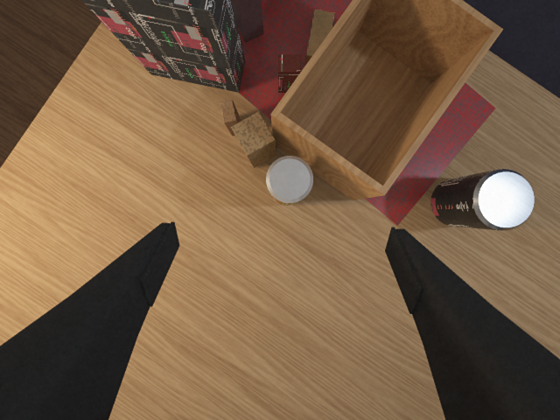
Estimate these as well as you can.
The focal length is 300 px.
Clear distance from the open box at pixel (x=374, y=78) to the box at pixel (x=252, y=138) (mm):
5
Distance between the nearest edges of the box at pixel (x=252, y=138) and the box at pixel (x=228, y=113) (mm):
14
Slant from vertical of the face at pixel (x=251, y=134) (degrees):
90
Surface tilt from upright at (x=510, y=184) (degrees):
90
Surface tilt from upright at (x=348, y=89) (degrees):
90
